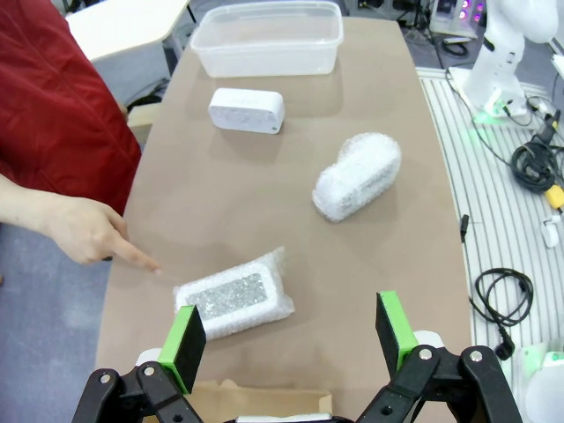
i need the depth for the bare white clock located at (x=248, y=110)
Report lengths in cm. ~55.3 cm
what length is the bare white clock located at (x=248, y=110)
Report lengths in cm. ~13.9 cm
